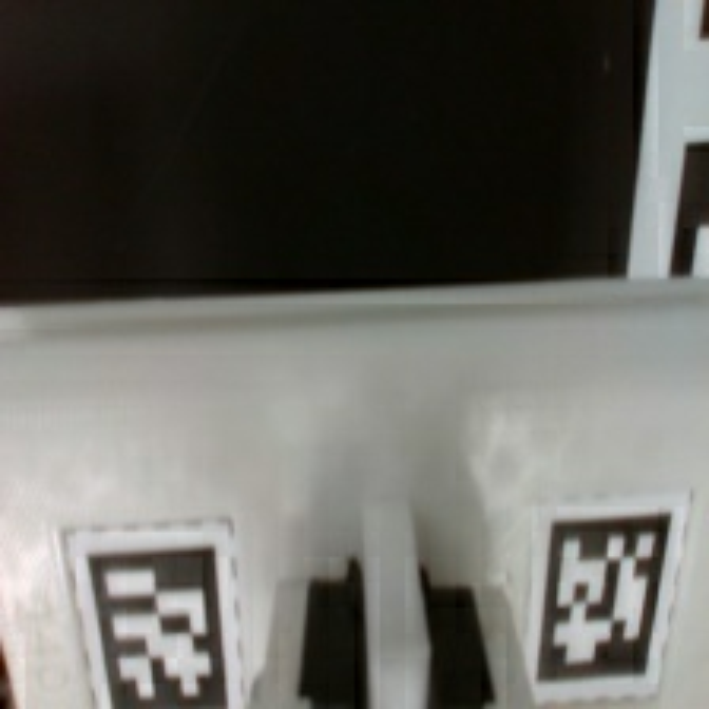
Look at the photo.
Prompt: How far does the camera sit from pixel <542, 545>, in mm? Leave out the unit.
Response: 111

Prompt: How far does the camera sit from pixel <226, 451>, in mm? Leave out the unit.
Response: 103

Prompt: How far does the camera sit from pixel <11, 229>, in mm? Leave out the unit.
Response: 116

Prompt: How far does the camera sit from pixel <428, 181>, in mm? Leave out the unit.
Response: 119

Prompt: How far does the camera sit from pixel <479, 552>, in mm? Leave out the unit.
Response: 111

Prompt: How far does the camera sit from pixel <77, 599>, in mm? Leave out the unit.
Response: 108

